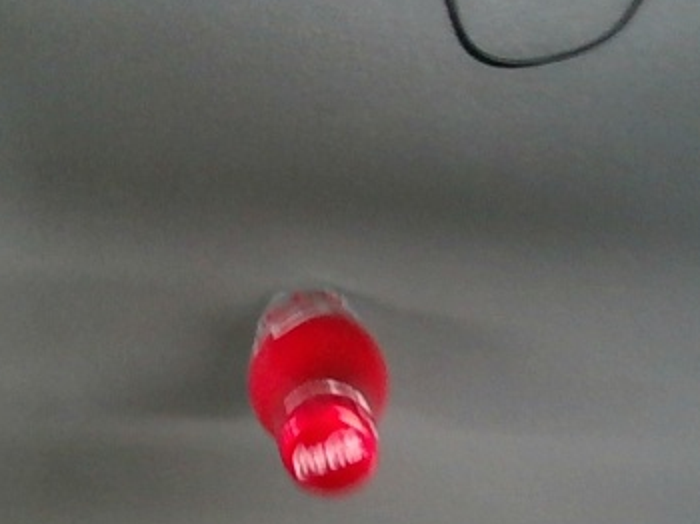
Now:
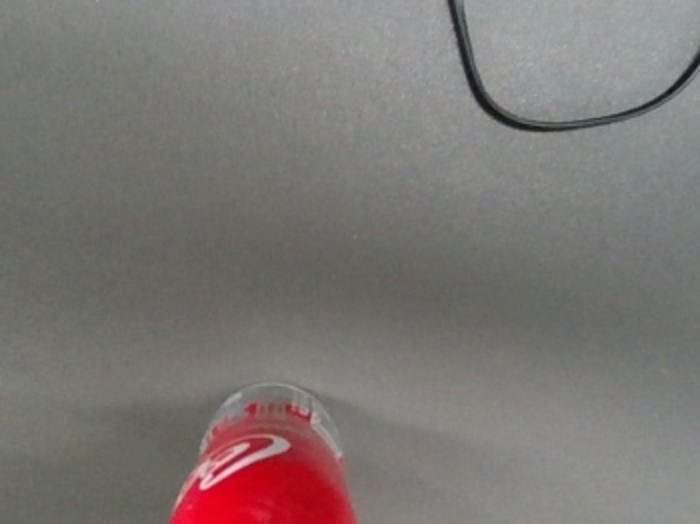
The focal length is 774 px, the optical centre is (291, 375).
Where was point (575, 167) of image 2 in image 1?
[543, 94]
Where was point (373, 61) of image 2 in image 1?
[379, 20]
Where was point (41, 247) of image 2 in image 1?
[126, 185]
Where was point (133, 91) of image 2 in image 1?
[192, 57]
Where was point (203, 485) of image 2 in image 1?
[279, 334]
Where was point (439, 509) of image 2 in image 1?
[450, 376]
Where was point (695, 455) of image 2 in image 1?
[652, 321]
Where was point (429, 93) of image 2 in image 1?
[424, 43]
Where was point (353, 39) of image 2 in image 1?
[362, 3]
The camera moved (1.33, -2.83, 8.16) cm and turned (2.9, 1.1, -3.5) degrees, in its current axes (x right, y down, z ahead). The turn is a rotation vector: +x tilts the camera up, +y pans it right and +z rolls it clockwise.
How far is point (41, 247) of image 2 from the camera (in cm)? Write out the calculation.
In image 1: (126, 185)
Lens distortion: small
Without the rotation = (126, 185) rotated by (-2.9, -1.1, 3.5) degrees = (123, 215)
Disparity in x = 123 - 41 = 82 px
Pixels from centre = 123 - 291 = -168 px
Depth = (focal length * move right - pixels from centre * move ahead) / disparity = (774 * 1.33 - (-168) * 8.16) / 82 = (1029.42 - (-1370.88)) / 82 = 2400.3 / 82 = 29.3 cm
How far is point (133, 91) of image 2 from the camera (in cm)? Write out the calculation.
In image 1: (192, 57)
Lens distortion: small
Without the rotation = (192, 57) rotated by (-2.9, -1.1, 3.5) degrees = (197, 95)
Disparity in x = 197 - 133 = 64 px
Pixels from centre = 197 - 291 = -94 px
Depth = (focal length * move right - pixels from centre * move ahead) / disparity = (774 * 1.33 - (-94) * 8.16) / 64 = (1029.42 - (-767.04)) / 64 = 1796.46 / 64 = 28.1 cm
